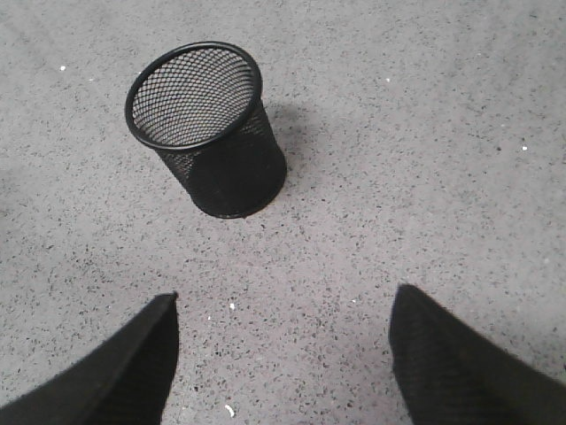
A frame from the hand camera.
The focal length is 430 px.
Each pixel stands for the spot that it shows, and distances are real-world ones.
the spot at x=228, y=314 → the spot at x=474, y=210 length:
184 mm
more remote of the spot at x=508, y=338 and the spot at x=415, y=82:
The spot at x=415, y=82
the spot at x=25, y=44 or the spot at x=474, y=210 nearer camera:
The spot at x=474, y=210
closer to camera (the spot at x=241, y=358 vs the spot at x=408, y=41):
The spot at x=241, y=358
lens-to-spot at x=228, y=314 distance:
300 mm
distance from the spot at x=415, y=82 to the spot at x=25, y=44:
444 mm
